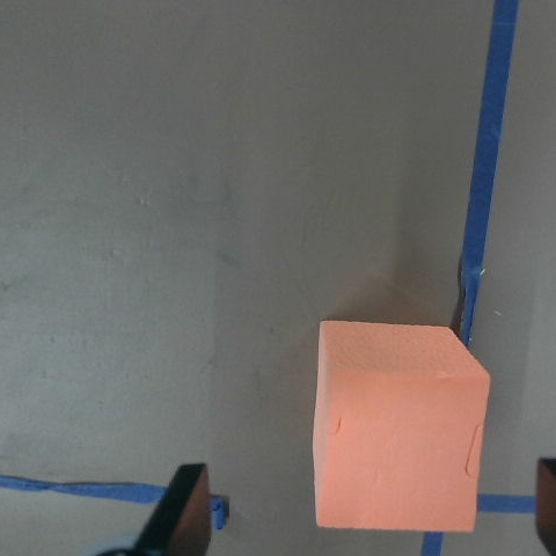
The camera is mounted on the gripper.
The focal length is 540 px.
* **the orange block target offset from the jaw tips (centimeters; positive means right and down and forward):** (1.4, -1.5, 3.2)
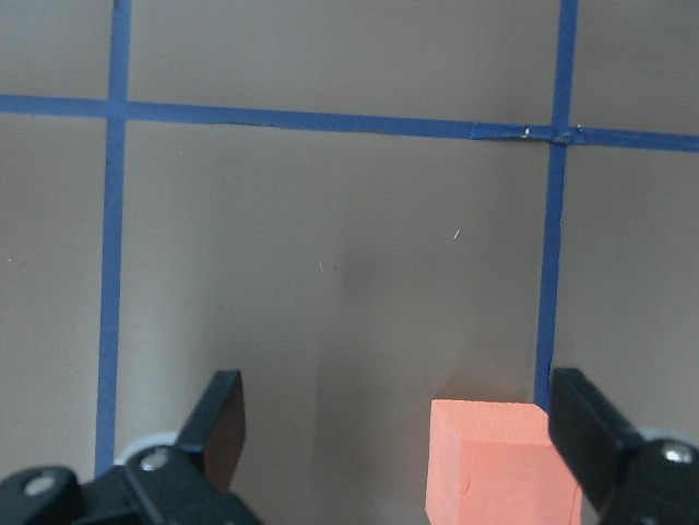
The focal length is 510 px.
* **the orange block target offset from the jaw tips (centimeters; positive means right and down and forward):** (4.9, 6.7, 5.4)
